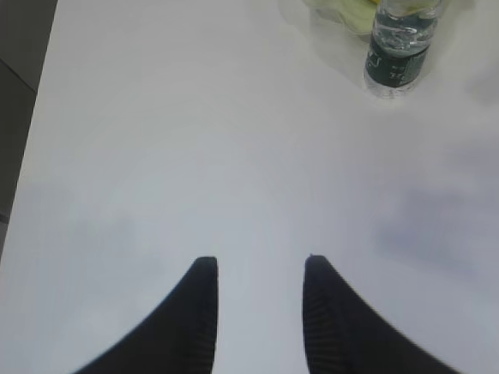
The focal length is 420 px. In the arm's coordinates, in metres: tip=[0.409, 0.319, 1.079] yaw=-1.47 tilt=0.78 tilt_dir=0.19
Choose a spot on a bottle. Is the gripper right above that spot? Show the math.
Bottle: at (409, 9)
Where the gripper would land: (285, 338)
Offset right in the picture ≈ 0.122 m
Offset up in the picture ≈ 0.273 m
Picture right, in the arm's axes = (cos(yaw), sin(yaw)) = (cos(-1.47), sin(-1.47)) = (0.101, -0.995)
Picture up, in the arm's axes = (-sin(yaw), cos(yaw)) = (0.995, 0.101)
Move = offset right * picture right + offset up * picture up = 0.122 * (0.101, -0.995) + 0.273 * (0.995, 0.101) = (0.284, -0.094) m
New position = tip + move = (0.409, 0.319) + (0.284, -0.094) = (0.693, 0.225) m
Length of the move = sqrt(0.284^2 + (-0.094)^2) = 0.299 m
Lined up (within 0.02 m)? 0.299 >= 0.02, so no
